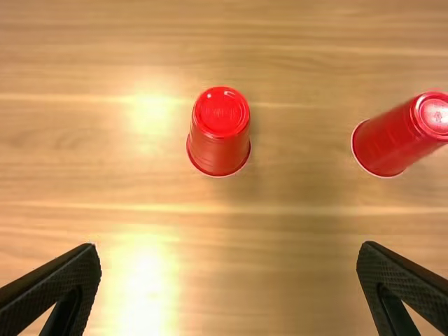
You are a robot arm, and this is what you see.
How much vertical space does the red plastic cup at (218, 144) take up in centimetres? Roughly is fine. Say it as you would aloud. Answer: eleven centimetres
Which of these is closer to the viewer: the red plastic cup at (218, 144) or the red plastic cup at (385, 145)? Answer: the red plastic cup at (218, 144)
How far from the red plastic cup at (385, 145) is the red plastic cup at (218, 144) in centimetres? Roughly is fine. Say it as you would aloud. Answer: twenty-three centimetres
